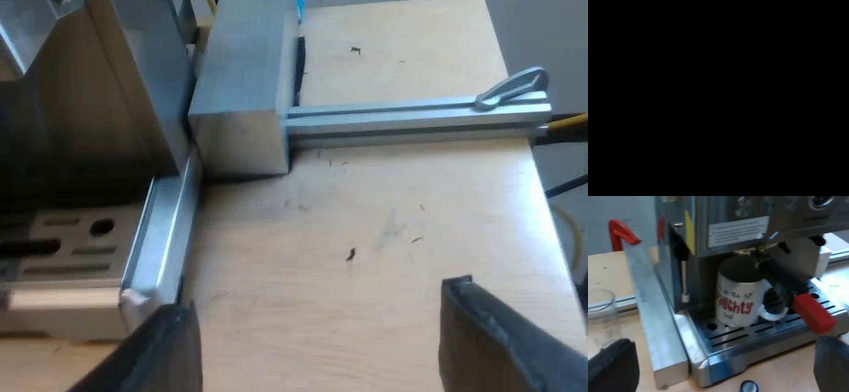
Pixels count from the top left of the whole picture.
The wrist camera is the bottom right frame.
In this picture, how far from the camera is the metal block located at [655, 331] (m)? 0.413 meters.
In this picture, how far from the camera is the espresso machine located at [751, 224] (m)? 0.266 meters.
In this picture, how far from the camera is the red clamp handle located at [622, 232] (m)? 0.642 meters.
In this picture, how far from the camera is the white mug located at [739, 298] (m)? 0.375 meters.
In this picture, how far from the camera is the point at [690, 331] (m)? 0.411 meters.
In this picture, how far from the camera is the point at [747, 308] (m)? 0.391 meters.
